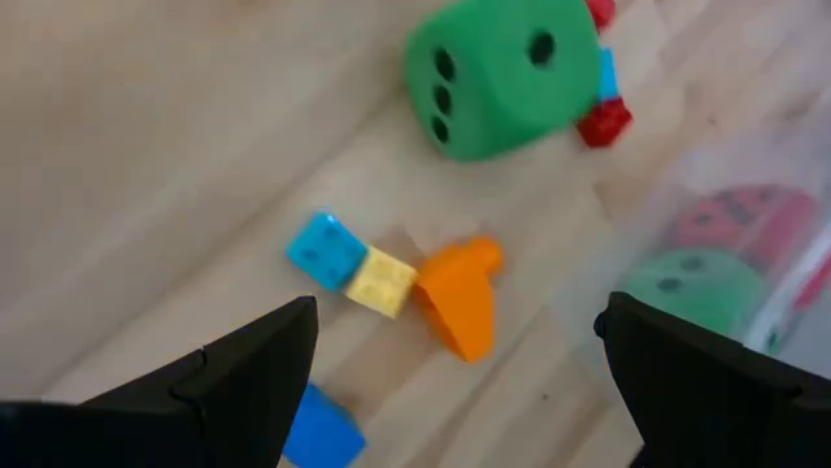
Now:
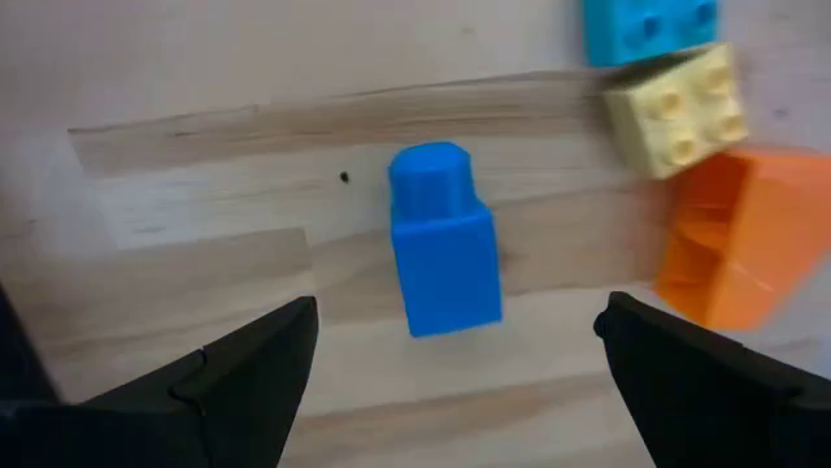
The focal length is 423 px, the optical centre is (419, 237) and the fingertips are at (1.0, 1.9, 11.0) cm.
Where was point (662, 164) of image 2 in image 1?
[387, 312]
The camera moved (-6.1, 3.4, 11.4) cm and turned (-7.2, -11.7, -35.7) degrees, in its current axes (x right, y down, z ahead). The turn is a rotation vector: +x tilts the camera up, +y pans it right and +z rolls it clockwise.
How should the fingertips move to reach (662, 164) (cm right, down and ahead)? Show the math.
In image 1: (387, 312)
Lens distortion: small
With the camera's turn undone = (387, 312) rotated by (7.2, 11.7, 35.7) degrees = (447, 255)
Disparity in x = 447 − 662 = -215 px
Pixels from centre = 447 − 419 = 28 px
Depth = (focal length × move right − pixels from centre × move ahead) / disparity = (423 × (-6.1) − 28 × 11.4) / (-215) = (-2580.3 − 319.2) / (-215) = -2899.5 / (-215) = 13.5 cm
Right of the camera ≈ 7.9 cm
Down from the camera ≈ -2.4 cm
Offset = (right, down, depth) − fingertips = (7.9, -2.4, 13.5) − (1.0, 1.9, 11.0) = (6.9, -4.3, 2.5) cm
Between the fingers? no
